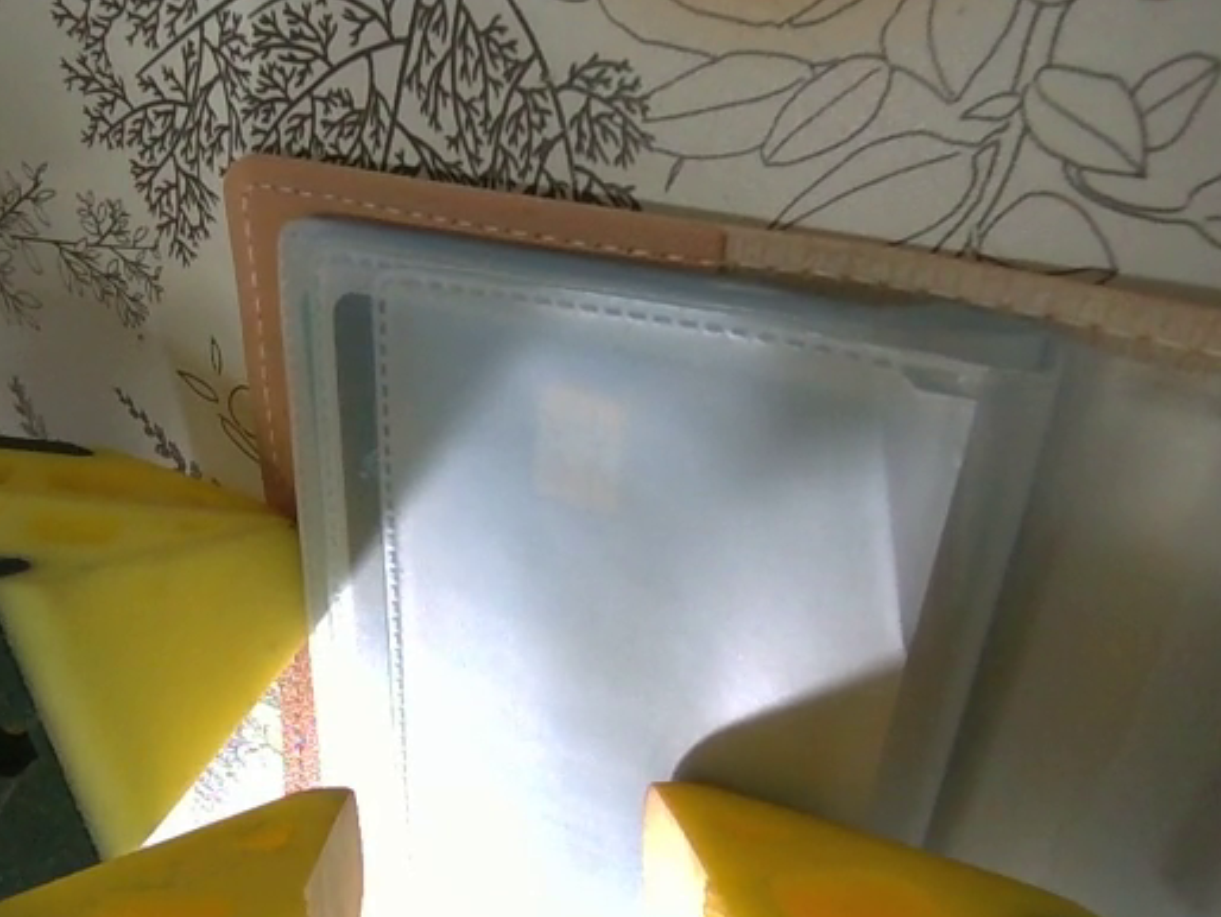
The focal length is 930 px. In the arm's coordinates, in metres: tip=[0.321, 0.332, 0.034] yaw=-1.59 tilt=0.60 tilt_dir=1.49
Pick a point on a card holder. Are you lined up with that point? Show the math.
Card holder: at (445, 229)
Spot straight below the gripper: (573, 755)
Gap right in the picture ≈ -0.019 m
Gap up in the picture ≈ 0.055 m
Picture right, in the arm's axes = (cos(yaw), sin(yaw)) = (cos(-1.59), sin(-1.59)) = (-0.019, -1.000)
Picture up, in the arm's axes = (-sin(yaw), cos(yaw)) = (1.000, -0.019)
Move = gap right × picture right + gap up × picture up = -0.019 × (-0.019, -1.000) + 0.055 × (1.000, -0.019) = (0.055, 0.018) m
New position = tip + move = (0.321, 0.332) + (0.055, 0.018) = (0.376, 0.350) m
Length of the move = √(0.055² + 0.018²) = 0.058 m
Lined up (within 0.02 m)? 0.058 ≥ 0.02, so no
